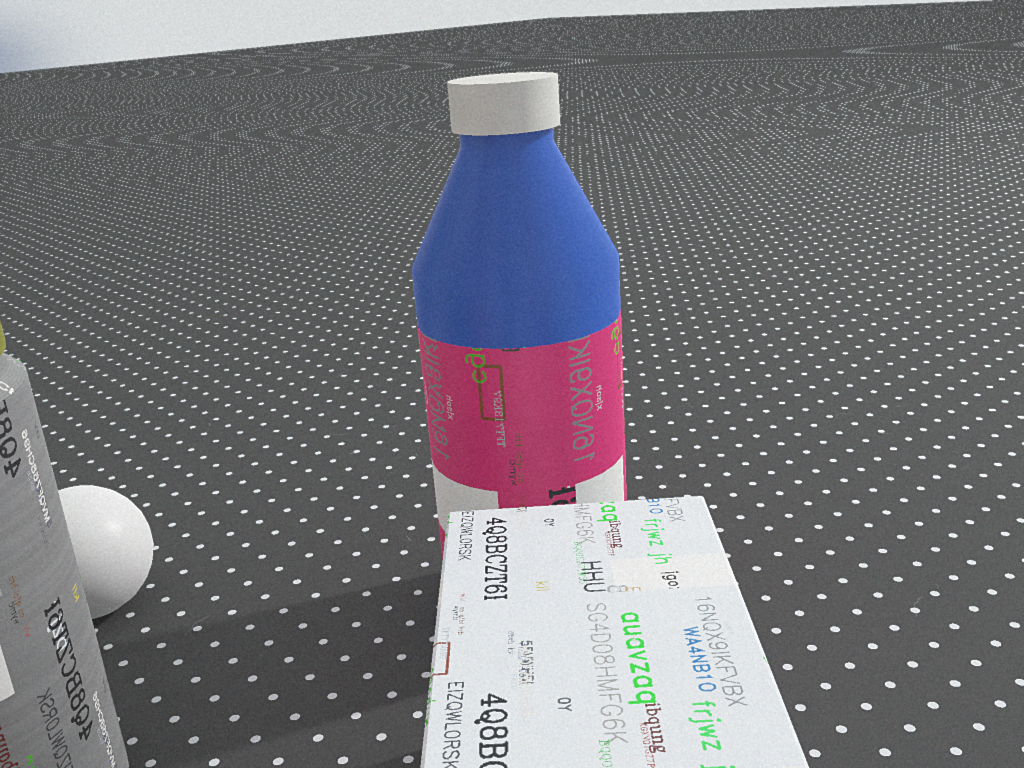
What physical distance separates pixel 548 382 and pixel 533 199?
4.9 centimetres

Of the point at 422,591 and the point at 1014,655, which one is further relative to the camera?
the point at 422,591

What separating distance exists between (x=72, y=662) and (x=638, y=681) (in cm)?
13.5

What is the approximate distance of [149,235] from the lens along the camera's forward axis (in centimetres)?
92.6

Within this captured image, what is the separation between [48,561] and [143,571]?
11.6 cm

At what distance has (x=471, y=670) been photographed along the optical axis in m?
0.192

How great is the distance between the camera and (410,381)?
1.742 ft

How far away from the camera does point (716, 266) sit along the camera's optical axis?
0.697 meters

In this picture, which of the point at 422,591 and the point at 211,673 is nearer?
the point at 211,673

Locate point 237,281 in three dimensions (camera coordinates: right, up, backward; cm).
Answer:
(-20.4, 7.6, -74.9)

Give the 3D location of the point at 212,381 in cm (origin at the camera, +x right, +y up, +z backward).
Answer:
(-16.4, 0.1, -55.2)

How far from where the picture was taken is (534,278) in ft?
0.868

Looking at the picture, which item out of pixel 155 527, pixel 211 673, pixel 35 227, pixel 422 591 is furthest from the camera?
pixel 35 227

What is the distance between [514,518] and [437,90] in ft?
6.433

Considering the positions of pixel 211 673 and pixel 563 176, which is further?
pixel 211 673

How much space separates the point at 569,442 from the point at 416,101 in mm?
1727

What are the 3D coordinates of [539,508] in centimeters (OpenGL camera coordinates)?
(0.7, -3.1, -24.9)

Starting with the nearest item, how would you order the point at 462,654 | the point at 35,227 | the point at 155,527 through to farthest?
the point at 462,654 < the point at 155,527 < the point at 35,227

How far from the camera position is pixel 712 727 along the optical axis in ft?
0.567

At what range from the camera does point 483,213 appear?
0.267 metres

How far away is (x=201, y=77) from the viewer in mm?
3026

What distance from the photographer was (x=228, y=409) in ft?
1.678

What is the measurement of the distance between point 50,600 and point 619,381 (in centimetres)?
15.9
